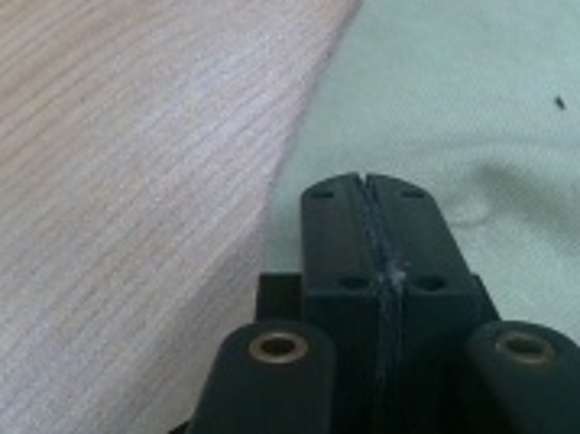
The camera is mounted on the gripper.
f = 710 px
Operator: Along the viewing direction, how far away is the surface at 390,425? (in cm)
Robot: approximately 7.6 cm
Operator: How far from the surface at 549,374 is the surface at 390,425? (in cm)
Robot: approximately 1.8 cm
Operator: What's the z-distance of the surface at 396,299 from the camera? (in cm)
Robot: approximately 7.4 cm
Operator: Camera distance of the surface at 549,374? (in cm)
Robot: approximately 6.7 cm
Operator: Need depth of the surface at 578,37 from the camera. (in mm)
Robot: approximately 122 mm
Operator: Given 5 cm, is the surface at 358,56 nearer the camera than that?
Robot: no
